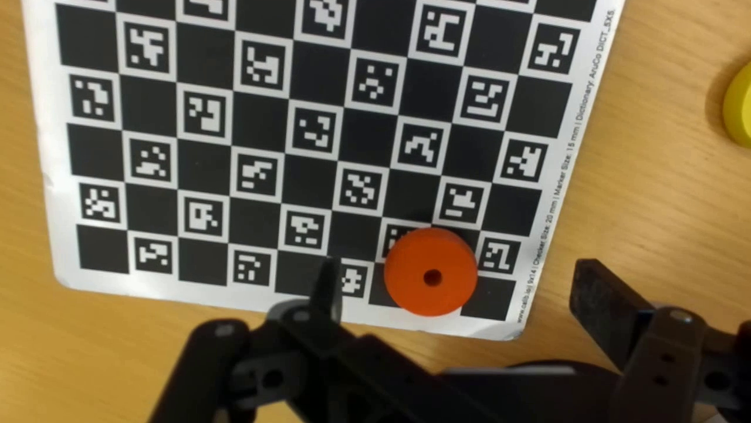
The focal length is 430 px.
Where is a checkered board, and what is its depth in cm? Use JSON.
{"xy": [305, 175], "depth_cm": 16.5}
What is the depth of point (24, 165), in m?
0.185
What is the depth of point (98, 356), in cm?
21.7
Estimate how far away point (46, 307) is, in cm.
20.9
